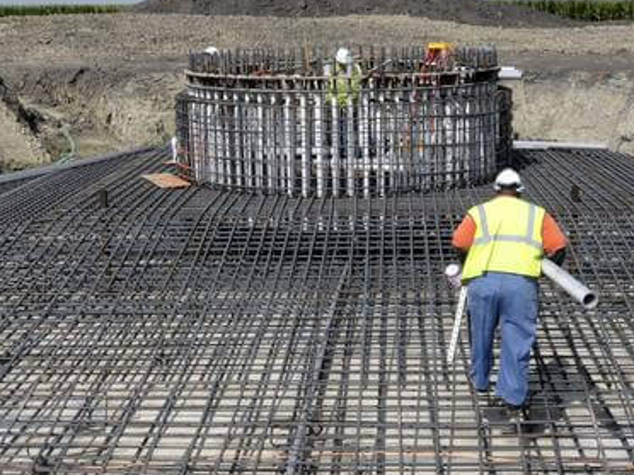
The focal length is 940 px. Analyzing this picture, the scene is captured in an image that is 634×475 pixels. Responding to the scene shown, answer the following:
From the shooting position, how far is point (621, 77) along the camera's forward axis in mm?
17115

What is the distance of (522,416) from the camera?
5.33 m

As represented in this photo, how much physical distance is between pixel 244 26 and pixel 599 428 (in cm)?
2814

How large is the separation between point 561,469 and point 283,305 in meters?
2.69

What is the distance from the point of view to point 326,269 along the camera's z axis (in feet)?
24.3

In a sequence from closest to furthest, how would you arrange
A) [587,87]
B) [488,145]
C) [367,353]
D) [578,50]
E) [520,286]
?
[520,286] → [367,353] → [488,145] → [587,87] → [578,50]

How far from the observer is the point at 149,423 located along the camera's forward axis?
5429mm

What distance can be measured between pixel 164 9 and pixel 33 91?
31.7 metres

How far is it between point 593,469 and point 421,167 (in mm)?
4195

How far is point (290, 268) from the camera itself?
7.43m

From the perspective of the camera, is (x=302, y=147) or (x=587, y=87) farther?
(x=587, y=87)

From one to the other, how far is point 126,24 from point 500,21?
24057 millimetres

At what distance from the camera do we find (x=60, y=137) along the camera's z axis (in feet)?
59.5

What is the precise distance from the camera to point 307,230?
7979 millimetres

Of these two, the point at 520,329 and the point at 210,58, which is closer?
the point at 520,329

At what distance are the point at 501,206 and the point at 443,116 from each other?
3.45 metres

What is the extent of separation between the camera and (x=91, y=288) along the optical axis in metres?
7.21

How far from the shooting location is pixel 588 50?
949 inches

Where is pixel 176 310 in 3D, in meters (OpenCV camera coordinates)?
(-1.02, 0.53, 6.83)

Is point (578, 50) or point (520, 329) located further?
point (578, 50)

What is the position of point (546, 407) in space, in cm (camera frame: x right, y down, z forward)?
(134, 100, 541)

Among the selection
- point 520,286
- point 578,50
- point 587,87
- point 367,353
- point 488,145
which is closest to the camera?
point 520,286

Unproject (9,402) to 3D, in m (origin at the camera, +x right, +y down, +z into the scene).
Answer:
(-1.91, 1.03, 5.88)
